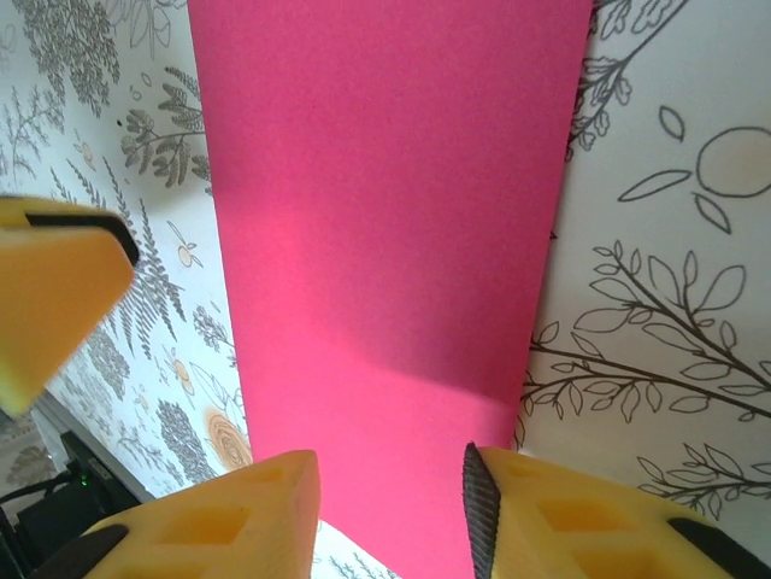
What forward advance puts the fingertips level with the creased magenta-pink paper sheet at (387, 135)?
About 2.6 centimeters.
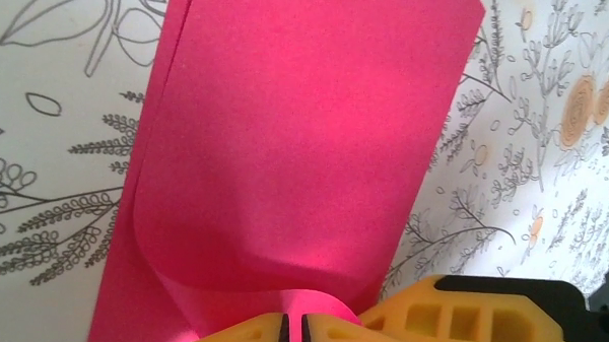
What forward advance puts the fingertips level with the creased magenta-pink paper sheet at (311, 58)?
About 3.2 centimeters.
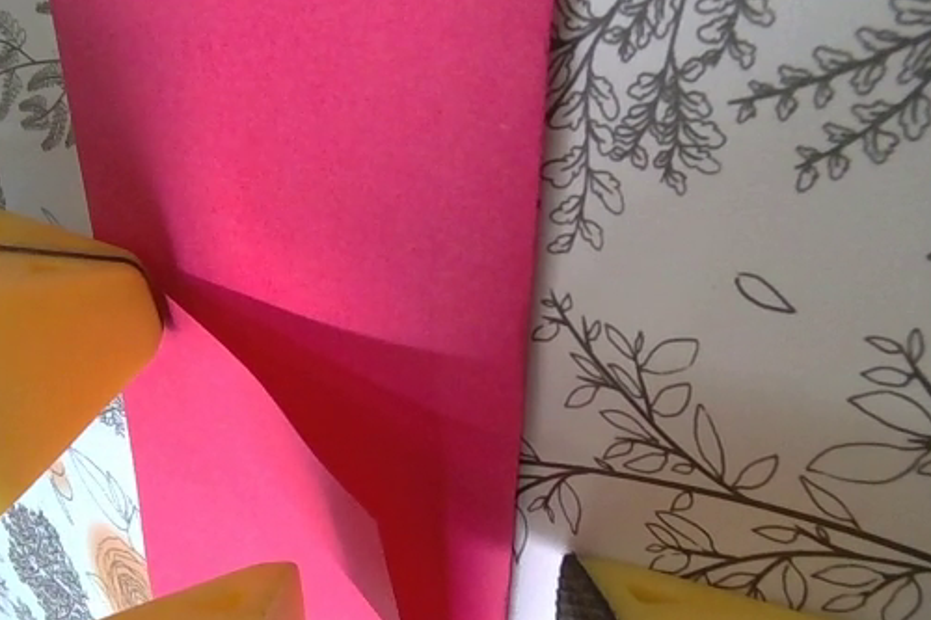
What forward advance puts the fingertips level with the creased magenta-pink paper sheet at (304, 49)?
About 2.6 centimeters.
